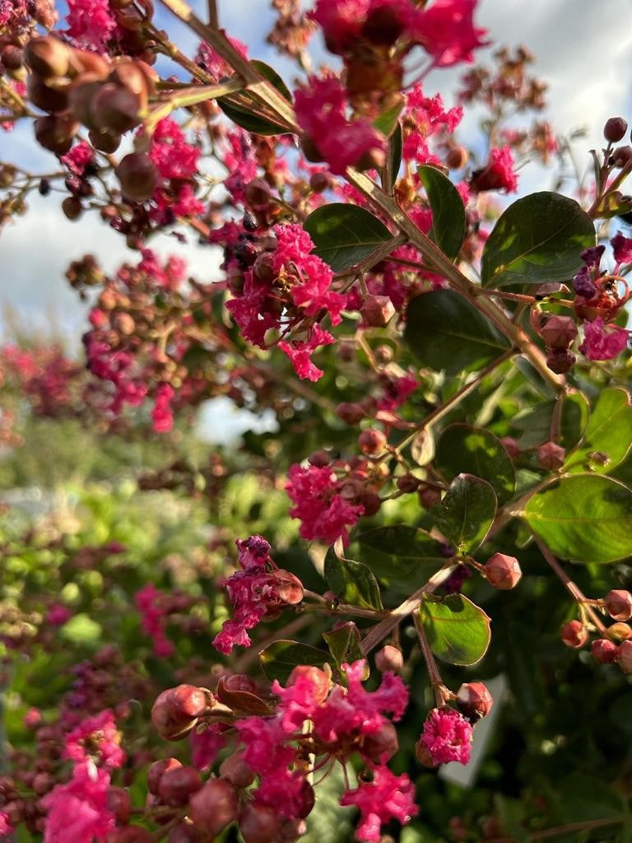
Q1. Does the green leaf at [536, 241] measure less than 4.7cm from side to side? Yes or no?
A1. yes

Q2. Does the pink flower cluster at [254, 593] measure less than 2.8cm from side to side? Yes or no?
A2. yes

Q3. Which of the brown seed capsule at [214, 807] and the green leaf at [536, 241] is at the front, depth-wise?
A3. the brown seed capsule

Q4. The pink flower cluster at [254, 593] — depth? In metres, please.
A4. 0.205m

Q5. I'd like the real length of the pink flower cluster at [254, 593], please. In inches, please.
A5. 1.0in

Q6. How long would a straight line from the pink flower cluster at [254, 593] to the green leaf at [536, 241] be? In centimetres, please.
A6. 10.3cm

